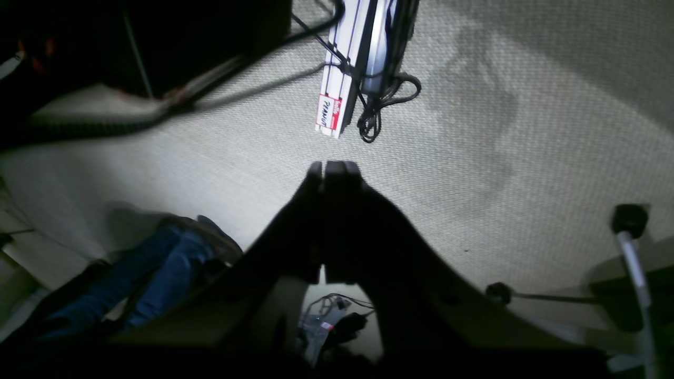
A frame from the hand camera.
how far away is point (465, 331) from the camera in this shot 5.1 cm.
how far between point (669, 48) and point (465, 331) 57.8 cm.
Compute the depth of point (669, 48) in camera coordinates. 37.7 cm.
